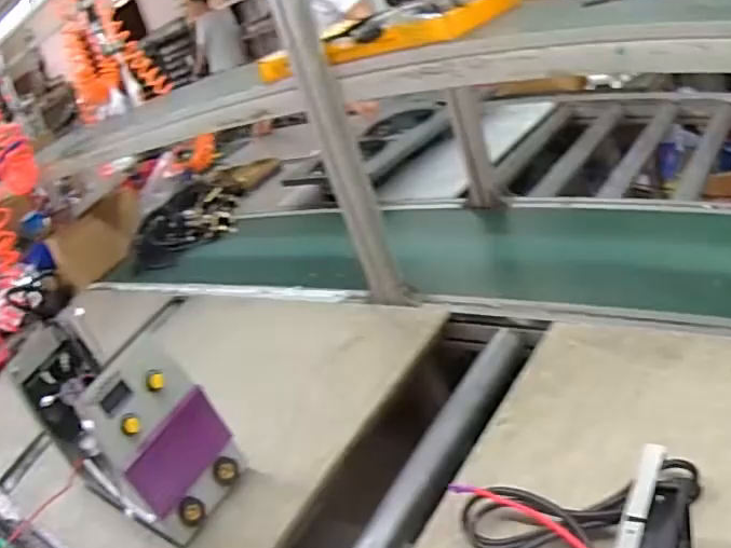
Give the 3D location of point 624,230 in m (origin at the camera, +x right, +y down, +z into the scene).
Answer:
(0.447, -0.084, 1.101)

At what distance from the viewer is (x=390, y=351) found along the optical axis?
3.291ft

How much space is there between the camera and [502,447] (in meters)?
0.73

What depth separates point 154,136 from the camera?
134.1cm

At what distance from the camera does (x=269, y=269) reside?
1436 millimetres

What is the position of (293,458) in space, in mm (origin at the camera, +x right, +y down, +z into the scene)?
(-104, 240, 868)

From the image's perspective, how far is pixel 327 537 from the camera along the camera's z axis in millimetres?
1007

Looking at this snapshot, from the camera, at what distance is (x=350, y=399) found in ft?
3.07

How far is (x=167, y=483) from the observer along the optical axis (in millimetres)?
780

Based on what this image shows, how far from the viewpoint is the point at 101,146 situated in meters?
1.54

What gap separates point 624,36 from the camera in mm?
662
